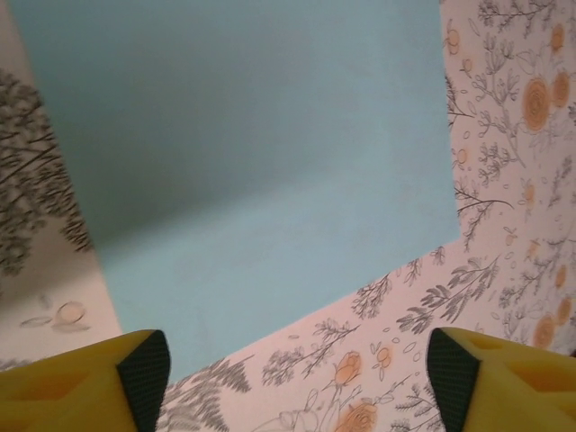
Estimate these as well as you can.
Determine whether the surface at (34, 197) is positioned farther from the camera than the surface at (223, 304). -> no
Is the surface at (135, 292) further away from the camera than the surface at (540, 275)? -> no
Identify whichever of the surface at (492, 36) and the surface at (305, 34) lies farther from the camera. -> surface at (492, 36)
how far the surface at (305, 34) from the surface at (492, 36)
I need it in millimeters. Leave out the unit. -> 146
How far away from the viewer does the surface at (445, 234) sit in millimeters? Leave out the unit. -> 219
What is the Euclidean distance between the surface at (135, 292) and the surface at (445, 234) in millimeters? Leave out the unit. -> 180
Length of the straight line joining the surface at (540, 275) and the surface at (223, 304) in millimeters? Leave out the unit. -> 284
